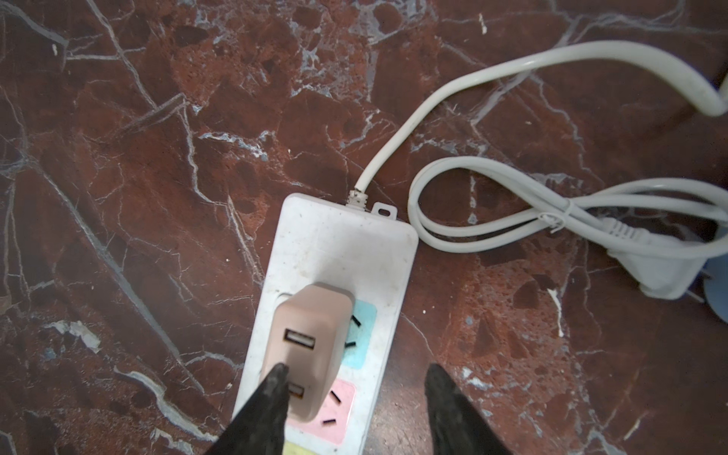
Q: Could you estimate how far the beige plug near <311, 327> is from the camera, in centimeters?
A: 9.6 centimeters.
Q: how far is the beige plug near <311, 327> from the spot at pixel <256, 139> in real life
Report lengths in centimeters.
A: 13.7 centimeters.
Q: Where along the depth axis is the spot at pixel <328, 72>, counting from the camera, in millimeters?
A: 173 millimeters.
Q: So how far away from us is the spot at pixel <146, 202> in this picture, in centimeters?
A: 19.5 centimeters.
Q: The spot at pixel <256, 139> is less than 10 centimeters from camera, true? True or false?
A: False.
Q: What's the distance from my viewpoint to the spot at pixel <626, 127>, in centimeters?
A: 14.7 centimeters.
